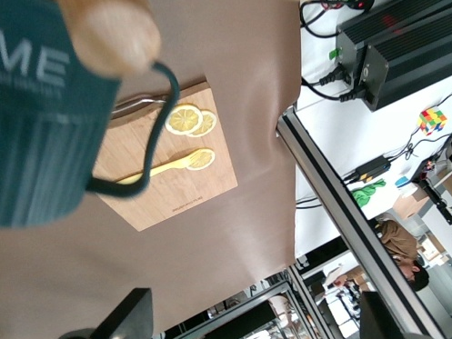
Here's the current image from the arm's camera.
The lateral offset of the cup at (x=32, y=118) from the gripper fingertips is 8.0 centimeters to the left.
To aim directly at the cup at (x=32, y=118), the end effector must shift, in its own camera frame, up.
